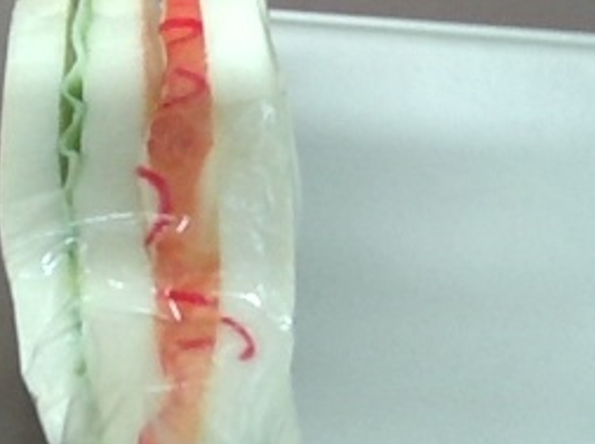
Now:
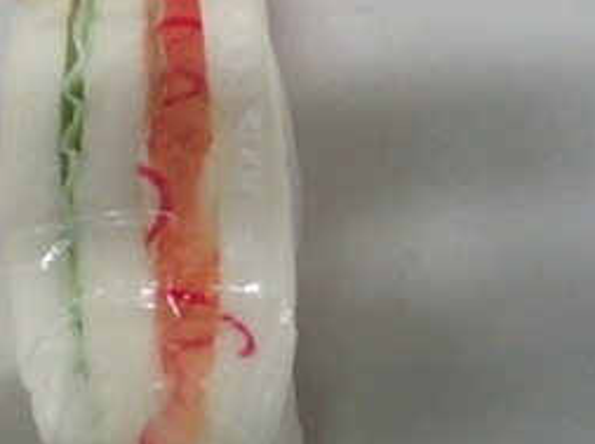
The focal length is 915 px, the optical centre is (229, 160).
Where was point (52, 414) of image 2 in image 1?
moved
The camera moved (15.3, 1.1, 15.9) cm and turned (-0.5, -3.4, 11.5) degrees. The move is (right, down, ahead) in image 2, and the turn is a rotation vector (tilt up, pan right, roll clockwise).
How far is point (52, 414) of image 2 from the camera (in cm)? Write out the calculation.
In image 1: it moved, so can't triangulate
Depth: about 13.2 cm
